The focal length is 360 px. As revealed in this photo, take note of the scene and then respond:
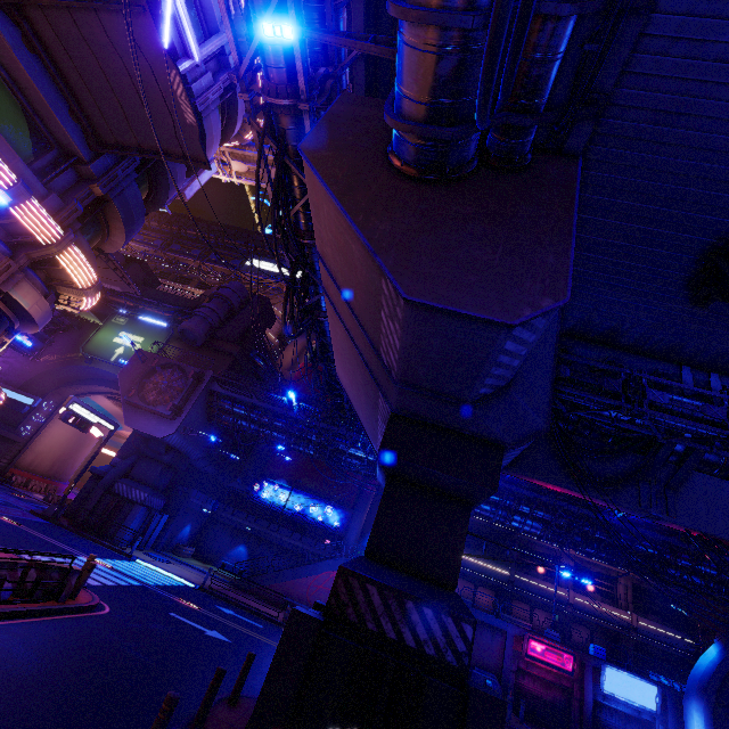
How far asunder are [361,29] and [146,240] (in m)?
68.4

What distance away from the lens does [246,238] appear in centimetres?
6506

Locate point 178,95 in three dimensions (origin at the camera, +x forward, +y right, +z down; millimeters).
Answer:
(9930, -5073, -7339)

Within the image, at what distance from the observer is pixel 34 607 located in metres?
9.95

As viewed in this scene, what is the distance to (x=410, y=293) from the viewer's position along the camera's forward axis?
5.77 meters

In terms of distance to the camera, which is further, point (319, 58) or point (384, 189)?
point (319, 58)

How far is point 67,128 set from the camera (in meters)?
11.3

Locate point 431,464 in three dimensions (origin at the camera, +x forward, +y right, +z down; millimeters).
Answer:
(8867, 1621, 2425)

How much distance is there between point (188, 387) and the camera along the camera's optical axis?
2792cm

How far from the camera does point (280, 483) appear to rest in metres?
44.4

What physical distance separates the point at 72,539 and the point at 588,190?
30444mm

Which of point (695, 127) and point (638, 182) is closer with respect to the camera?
point (695, 127)

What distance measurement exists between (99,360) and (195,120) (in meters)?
33.8

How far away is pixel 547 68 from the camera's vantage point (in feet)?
20.0

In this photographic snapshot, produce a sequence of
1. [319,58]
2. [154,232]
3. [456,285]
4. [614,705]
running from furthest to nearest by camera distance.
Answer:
[154,232] → [614,705] → [319,58] → [456,285]

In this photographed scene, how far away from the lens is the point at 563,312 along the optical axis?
1173 centimetres

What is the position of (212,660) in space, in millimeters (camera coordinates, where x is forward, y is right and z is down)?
(12039, -5023, 9763)

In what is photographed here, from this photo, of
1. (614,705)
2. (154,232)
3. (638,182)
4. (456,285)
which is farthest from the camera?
(154,232)

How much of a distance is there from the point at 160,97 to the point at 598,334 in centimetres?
1502

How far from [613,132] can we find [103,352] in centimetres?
4230

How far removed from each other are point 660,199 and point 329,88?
31.9 feet

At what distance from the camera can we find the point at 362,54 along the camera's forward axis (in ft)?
41.7

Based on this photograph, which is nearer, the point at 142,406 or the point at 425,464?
the point at 425,464
